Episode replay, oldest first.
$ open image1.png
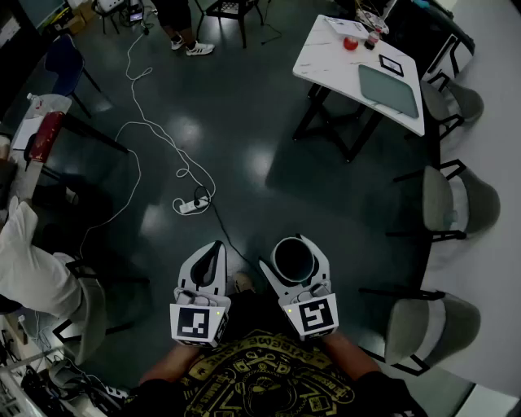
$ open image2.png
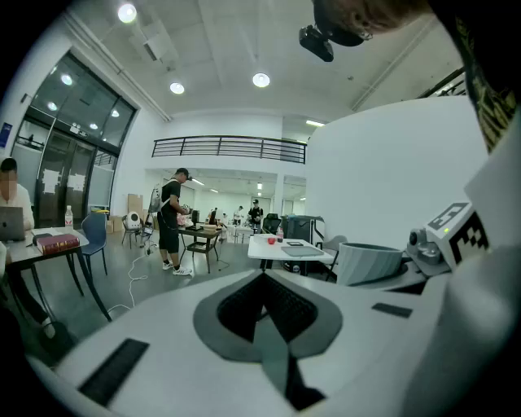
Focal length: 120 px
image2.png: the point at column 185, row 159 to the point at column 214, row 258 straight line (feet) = 11.8
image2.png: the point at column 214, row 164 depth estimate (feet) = 12.5
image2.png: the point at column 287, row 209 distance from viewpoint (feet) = 24.9
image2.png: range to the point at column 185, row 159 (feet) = 12.5
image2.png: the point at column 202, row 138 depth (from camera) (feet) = 12.9
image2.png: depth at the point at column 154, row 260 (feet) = 5.7
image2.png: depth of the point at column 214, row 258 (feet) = 7.9
